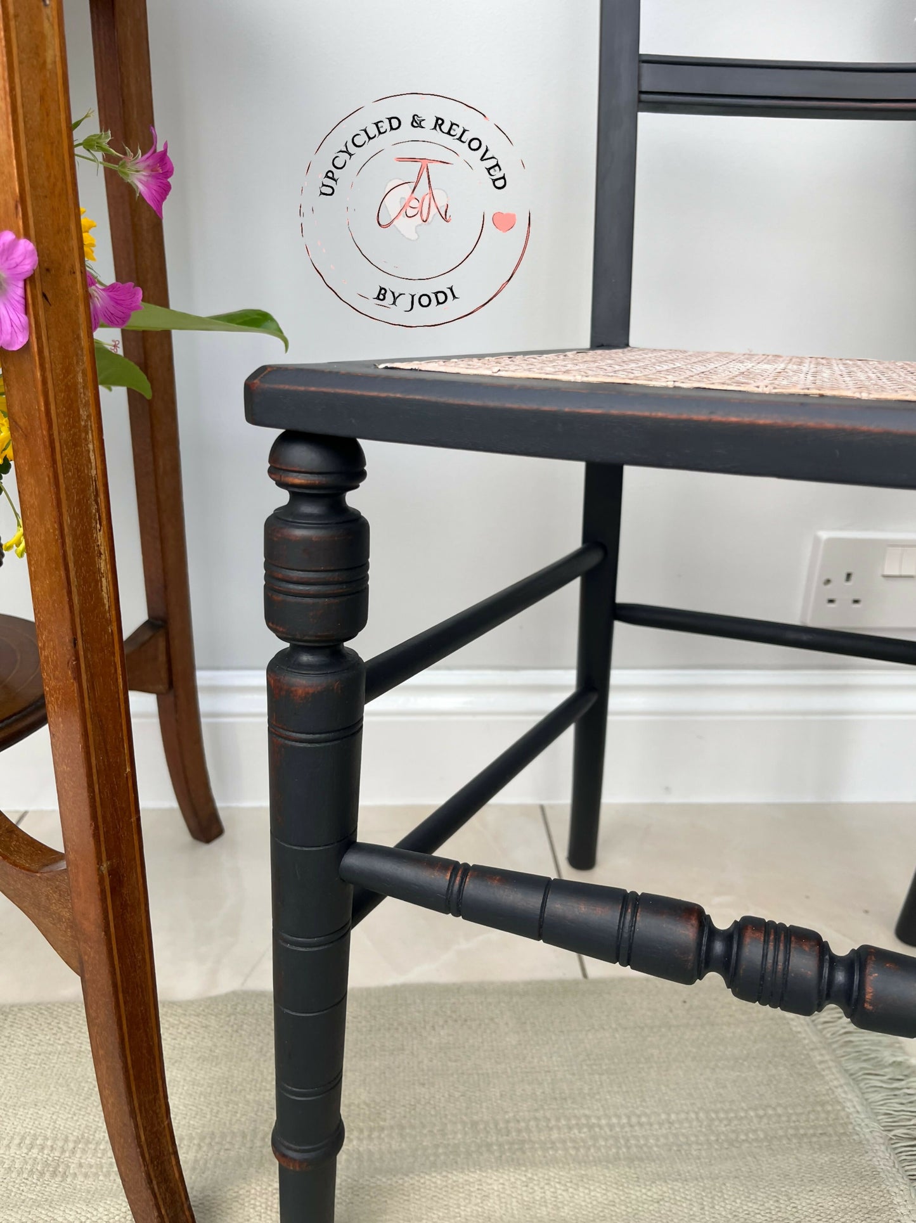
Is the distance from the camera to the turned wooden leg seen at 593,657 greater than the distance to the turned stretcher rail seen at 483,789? Yep.
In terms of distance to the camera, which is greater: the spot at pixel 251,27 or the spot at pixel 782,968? The spot at pixel 251,27.
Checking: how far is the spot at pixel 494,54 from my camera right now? About 40.1 inches.
